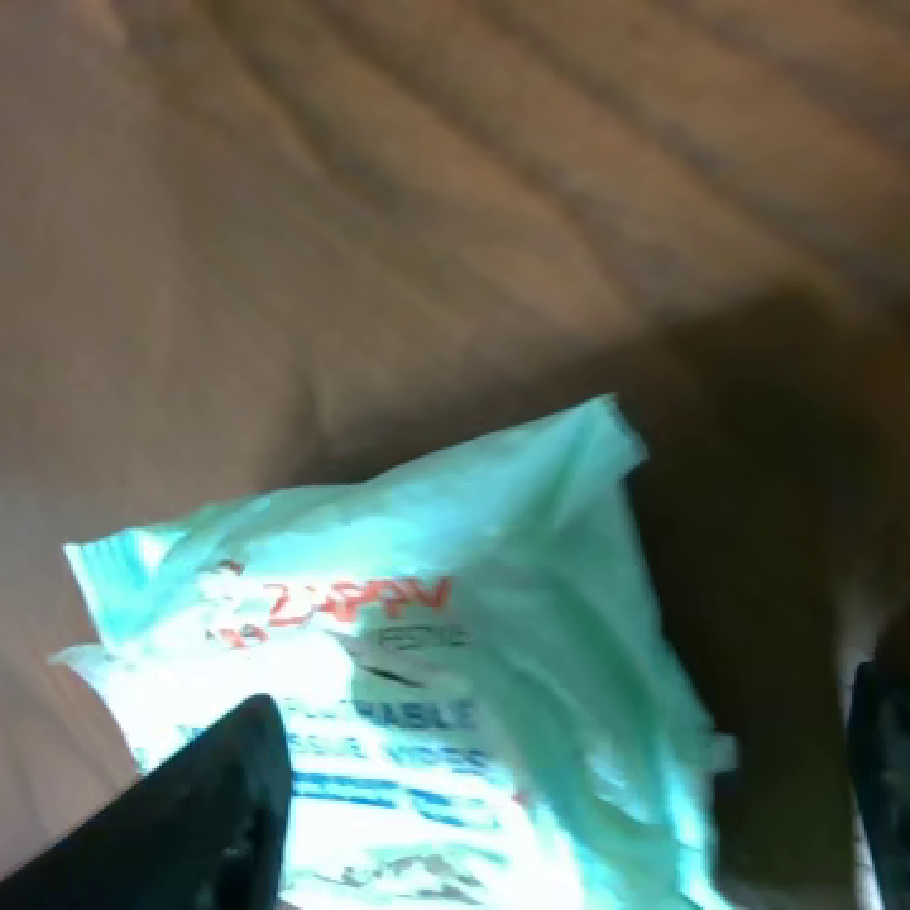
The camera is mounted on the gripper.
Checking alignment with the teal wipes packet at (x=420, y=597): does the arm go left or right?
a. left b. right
a
